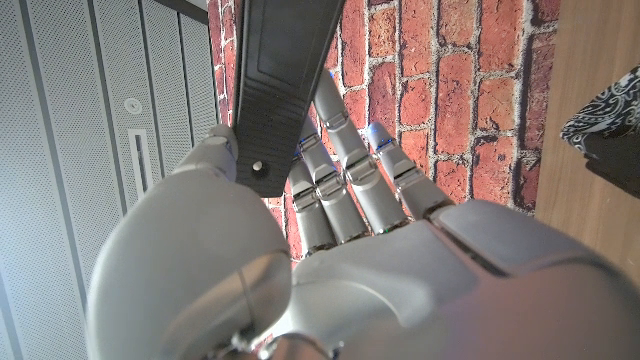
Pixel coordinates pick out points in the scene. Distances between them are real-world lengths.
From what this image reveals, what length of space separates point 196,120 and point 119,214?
0.631 m

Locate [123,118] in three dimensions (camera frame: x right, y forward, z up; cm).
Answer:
(-95.2, 110.4, 30.5)

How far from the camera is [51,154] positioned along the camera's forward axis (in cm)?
91.5

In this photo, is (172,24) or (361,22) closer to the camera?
(361,22)

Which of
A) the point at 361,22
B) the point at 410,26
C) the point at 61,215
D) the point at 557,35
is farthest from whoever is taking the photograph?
the point at 61,215

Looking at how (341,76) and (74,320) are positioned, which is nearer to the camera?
(341,76)

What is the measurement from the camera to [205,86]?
1450mm

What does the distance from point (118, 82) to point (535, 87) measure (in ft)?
5.065

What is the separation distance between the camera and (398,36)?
0.477 metres

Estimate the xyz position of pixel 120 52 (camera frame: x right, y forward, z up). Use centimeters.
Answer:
(-95.2, 108.7, 59.7)

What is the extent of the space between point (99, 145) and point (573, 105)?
154.5 centimetres

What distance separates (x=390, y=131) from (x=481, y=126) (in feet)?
0.554

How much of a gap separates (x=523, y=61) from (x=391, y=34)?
0.242 m

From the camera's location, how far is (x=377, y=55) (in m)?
0.502

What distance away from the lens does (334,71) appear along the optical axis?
1.829 ft

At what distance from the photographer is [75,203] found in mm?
977

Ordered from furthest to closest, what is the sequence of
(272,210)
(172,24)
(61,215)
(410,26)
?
(172,24) → (61,215) → (272,210) → (410,26)

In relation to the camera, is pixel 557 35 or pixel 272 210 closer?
pixel 557 35

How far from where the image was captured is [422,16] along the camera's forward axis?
450 mm

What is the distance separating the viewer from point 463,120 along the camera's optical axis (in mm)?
440

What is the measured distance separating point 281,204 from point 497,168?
1.765ft

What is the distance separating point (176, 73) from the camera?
1.299m

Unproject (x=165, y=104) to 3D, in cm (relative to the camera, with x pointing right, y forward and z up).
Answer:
(-84.4, 125.4, 42.0)
